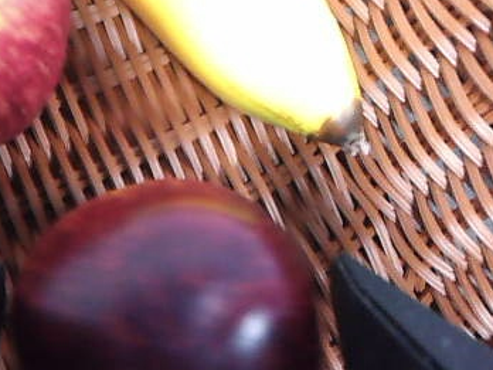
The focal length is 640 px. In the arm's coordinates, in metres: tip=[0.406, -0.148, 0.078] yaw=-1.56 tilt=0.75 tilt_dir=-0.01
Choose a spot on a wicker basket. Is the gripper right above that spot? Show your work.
Wicker basket: pixel (472, 122)
Going straight down, the gripper lands at: (176, 275)
Gap right in the image: about 0.065 m
Gap up in the image: about 0.033 m
Image right, in the arm's axes = (cos(yaw), sin(yaw)) = (cos(-1.56), sin(-1.56)) = (0.011, -1.000)
Image up, in the arm's axes = (-sin(yaw), cos(yaw)) = (1.000, 0.011)
Move = gap right * image right + gap up * image up = 0.065 * (0.011, -1.000) + 0.033 * (1.000, 0.011) = (0.034, -0.065) m
Target = tip + move = (0.406, -0.148) + (0.034, -0.065) = (0.440, -0.213) m
Length of the move = sqrt(0.034^2 + (-0.065)^2) = 0.073 m
Lined up (within 0.02 m)? 0.073 >= 0.02, so no
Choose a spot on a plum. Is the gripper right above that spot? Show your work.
Plum: pixel (167, 325)
Going straight down, the gripper lands at: (176, 275)
Gap right in the image: about -0.001 m
Gap up in the image: about -0.011 m
Image right, in the arm's axes = (cos(yaw), sin(yaw)) = (cos(-1.56), sin(-1.56)) = (0.011, -1.000)
Image up, in the arm's axes = (-sin(yaw), cos(yaw)) = (1.000, 0.011)
Move = gap right * image right + gap up * image up = -0.001 * (0.011, -1.000) + (-0.011) * (1.000, 0.011) = (-0.011, 0.001) m
Target = tip + move = (0.406, -0.148) + (-0.011, 0.001) = (0.395, -0.147) m
Length of the move = sqrt((-0.011)^2 + 0.001^2) = 0.011 m
Lined up (within 0.02 m)? 0.011 < 0.02, so yes
